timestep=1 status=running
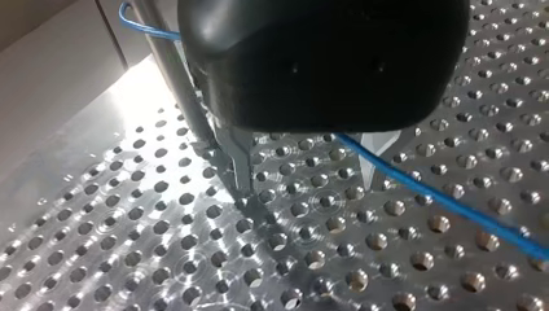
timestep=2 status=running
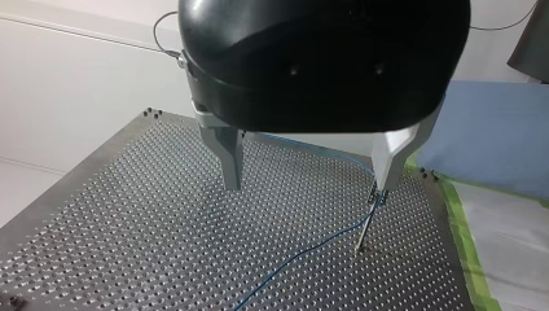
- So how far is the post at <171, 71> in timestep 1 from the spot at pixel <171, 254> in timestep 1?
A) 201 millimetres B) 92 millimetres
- B) 92 millimetres
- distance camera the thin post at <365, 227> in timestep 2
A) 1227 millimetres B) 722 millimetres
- B) 722 millimetres
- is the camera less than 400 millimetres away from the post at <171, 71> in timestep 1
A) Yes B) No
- A) Yes
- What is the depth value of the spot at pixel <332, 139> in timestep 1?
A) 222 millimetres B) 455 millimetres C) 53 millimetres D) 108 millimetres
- A) 222 millimetres
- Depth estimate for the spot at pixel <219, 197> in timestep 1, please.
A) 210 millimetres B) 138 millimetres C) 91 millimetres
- A) 210 millimetres
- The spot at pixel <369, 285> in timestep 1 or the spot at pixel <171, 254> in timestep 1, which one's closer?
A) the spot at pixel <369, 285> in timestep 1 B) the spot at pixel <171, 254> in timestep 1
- A) the spot at pixel <369, 285> in timestep 1
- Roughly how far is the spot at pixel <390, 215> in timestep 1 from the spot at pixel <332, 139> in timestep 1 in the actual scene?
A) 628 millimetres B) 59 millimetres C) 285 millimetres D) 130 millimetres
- B) 59 millimetres
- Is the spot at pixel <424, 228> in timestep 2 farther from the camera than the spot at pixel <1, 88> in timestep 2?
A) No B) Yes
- A) No
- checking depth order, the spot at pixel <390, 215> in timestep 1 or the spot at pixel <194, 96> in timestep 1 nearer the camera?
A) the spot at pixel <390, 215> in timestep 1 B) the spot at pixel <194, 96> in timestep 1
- A) the spot at pixel <390, 215> in timestep 1
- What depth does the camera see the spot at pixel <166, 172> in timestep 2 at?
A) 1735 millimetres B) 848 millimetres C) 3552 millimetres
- B) 848 millimetres
